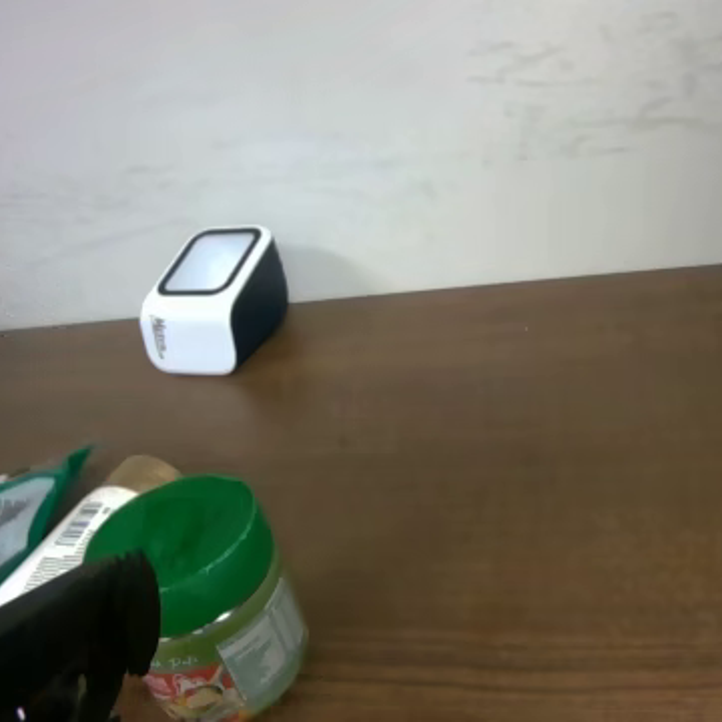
If I want a cropped picture showing the jar at (233, 630) without the barcode at (69, 534), should I cut from the left or right side?
[A] left
[B] right
A
Sliding the barcode at (69, 534) straight sideways in the image until it meets the jar at (233, 630), which direction would it travel: right or left?
[A] right
[B] left
A
